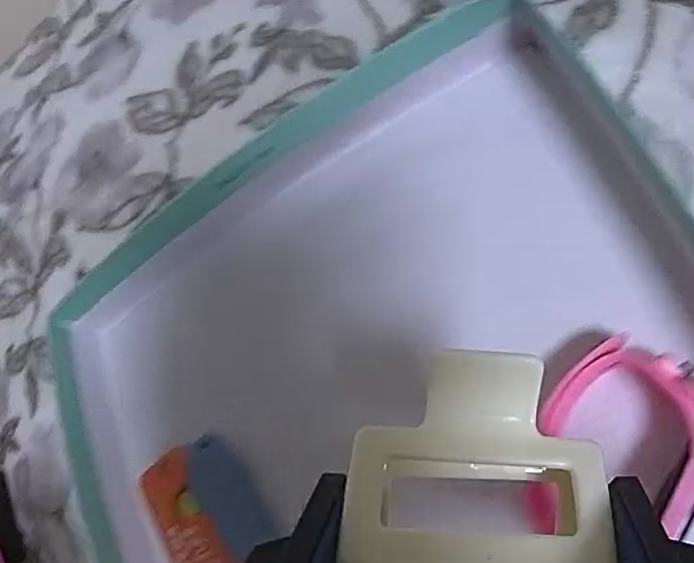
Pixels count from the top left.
Estimate depth: the pink wristband at pixel (x=652, y=423). I need it in mm. Answer in a sentence.
Answer:
The pink wristband at pixel (x=652, y=423) is at a depth of 150 millimetres.
So how far away from us is the orange card pack at pixel (x=193, y=523) in this picture in mm? Answer in a sentence.
Answer:
Looking through the camera, the orange card pack at pixel (x=193, y=523) is about 191 millimetres away.
Estimate, in the real 3D scene, the distance from the spot at pixel (x=305, y=484) to the tray at pixel (x=303, y=135). I need it in mm. Answer in a sentence.
Answer:
A string stretched from the spot at pixel (x=305, y=484) to the tray at pixel (x=303, y=135) would measure 121 millimetres.
quick check: the spot at pixel (x=583, y=251) or the tray at pixel (x=303, y=135) closer to cam? Answer in a sentence.
Answer:
Of the spot at pixel (x=583, y=251) and the tray at pixel (x=303, y=135), nearest the camera position is the spot at pixel (x=583, y=251).
distance from camera to the spot at pixel (x=675, y=66) in mm? Answer in a sentence.
Answer:
In this image, the depth of the spot at pixel (x=675, y=66) is roughly 176 millimetres.
